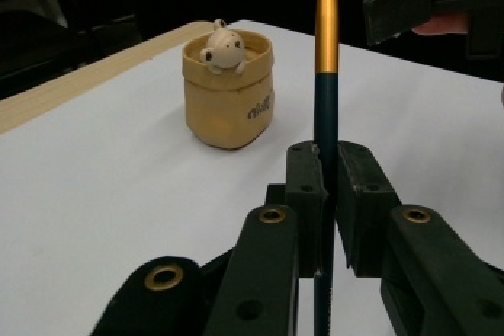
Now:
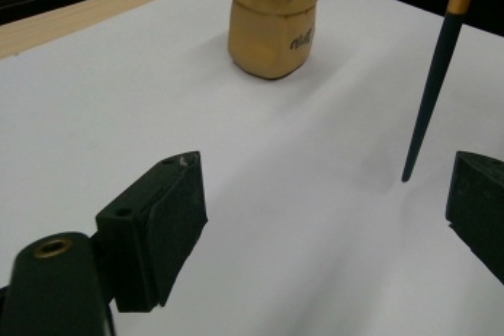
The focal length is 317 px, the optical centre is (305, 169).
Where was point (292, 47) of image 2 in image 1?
[250, 116]
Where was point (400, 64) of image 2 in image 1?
[365, 115]
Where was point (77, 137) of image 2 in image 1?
[22, 244]
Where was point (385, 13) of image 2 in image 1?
[348, 63]
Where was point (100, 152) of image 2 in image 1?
[47, 258]
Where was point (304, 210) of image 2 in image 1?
hidden
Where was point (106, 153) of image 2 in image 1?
[54, 259]
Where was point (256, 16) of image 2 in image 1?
[208, 93]
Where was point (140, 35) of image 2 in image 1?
[98, 117]
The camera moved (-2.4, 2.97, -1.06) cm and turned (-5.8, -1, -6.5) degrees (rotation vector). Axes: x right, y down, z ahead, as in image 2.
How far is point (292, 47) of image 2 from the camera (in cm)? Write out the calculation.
Same point in image 1: (250, 116)
Lens distortion: small
With the camera's turn undone = (250, 116) rotated by (5.8, 1, 6.5) degrees = (263, 77)
Parallax in y = 77 - 47 = 30 px
Pixels from centre = 77 - 169 = -92 px
Depth = (focal length * move down - pixels from centre * move ahead) / parallax = (317 * 2.97 - (-92) * (-1.06)) / 30 = (941.49 - 97.52) / 30 = 843.97 / 30 = 28.1 cm
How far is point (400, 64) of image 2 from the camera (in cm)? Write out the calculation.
Same point in image 1: (365, 115)
Lens distortion: small
With the camera's turn undone = (365, 115) rotated by (5.8, 1, 6.5) degrees = (380, 89)
Parallax in y = 89 - 64 = 25 px
Pixels from centre = 89 - 169 = -80 px
Depth = (focal length * move down - pixels from centre * move ahead) / parallax = (317 * 2.97 - (-80) * (-1.06)) / 25 = (941.49 - 84.8) / 25 = 856.69 / 25 = 34.3 cm
